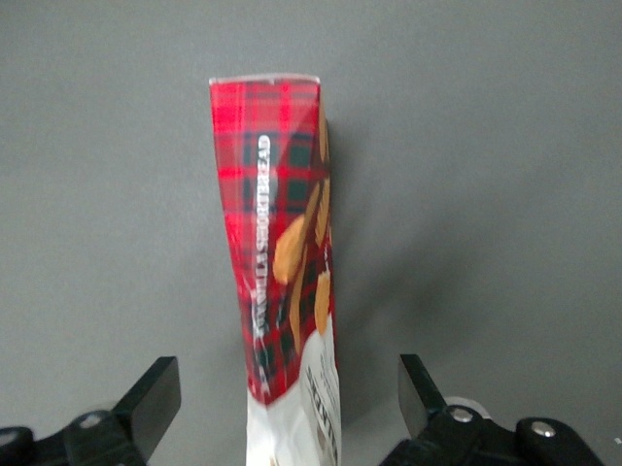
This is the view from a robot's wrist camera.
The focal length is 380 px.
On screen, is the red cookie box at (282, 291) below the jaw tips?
No.
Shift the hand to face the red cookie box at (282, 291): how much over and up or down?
1 mm left, 32 mm up.
